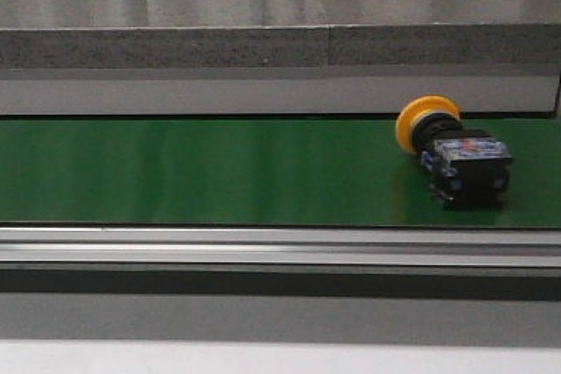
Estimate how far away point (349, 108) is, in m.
0.69
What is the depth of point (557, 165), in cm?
40.9
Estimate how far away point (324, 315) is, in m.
0.40
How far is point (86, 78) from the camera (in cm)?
68.7
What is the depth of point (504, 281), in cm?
42.3
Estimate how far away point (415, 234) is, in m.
0.35
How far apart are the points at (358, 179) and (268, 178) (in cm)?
5.1
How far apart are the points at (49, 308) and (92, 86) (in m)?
0.33
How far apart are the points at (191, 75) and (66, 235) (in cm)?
35.1
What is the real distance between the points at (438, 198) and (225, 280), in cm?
13.7
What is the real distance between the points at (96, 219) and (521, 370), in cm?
22.7
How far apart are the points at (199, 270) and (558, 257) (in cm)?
20.3
